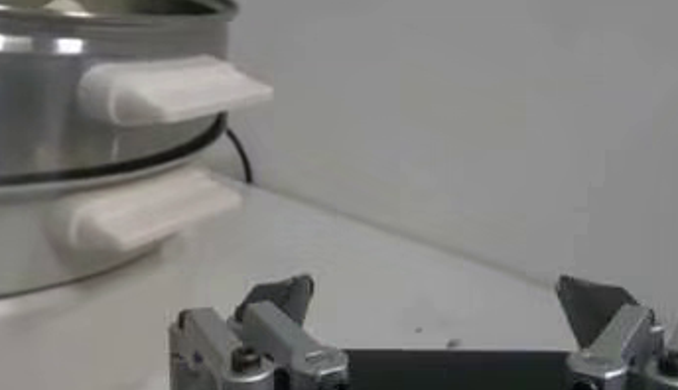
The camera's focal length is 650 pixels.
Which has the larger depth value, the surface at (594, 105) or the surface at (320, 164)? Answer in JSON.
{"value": "surface at (320, 164)"}

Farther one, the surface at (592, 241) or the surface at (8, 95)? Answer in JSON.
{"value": "surface at (592, 241)"}

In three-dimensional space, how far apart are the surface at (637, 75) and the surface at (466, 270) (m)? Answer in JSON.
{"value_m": 0.238}

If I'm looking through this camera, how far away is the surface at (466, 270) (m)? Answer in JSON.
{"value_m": 0.617}

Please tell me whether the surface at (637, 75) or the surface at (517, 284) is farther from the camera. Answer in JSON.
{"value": "surface at (517, 284)"}

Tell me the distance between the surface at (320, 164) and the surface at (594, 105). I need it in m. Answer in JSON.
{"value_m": 0.286}

